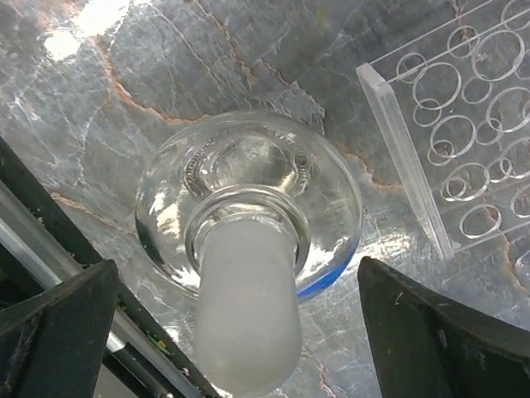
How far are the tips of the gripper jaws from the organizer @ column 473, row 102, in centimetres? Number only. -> 11.6
